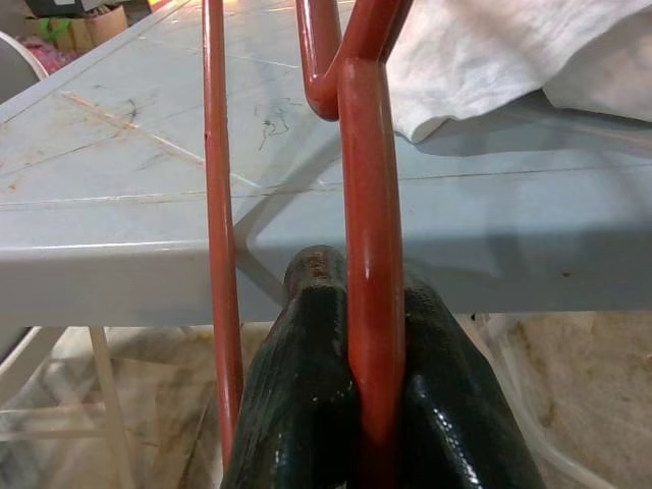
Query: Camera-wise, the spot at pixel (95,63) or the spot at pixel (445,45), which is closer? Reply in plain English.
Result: The closer one is the spot at pixel (445,45).
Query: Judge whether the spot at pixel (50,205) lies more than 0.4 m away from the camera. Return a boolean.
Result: false
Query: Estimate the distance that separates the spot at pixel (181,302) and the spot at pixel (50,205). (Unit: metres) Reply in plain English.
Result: Around 0.060 m.
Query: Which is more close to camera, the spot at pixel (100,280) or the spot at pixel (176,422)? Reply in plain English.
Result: The closer one is the spot at pixel (100,280).
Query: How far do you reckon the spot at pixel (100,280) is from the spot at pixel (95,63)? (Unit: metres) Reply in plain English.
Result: Estimated: 0.283 m.
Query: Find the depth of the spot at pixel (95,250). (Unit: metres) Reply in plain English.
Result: It's roughly 0.123 m from the lens.
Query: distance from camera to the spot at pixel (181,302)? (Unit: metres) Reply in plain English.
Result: Estimated at 0.139 m.
